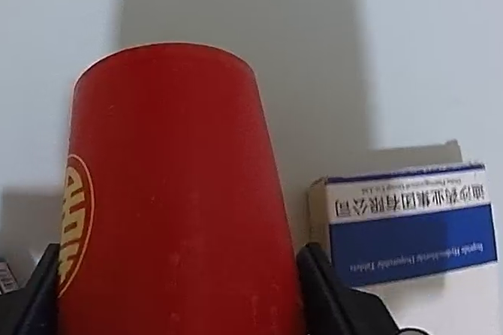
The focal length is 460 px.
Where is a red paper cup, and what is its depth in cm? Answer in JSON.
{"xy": [179, 244], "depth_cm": 8.4}
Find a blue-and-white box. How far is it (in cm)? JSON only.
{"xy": [412, 221], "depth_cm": 12.3}
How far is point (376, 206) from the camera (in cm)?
12.4
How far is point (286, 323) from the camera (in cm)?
8.6
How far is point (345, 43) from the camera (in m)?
0.160
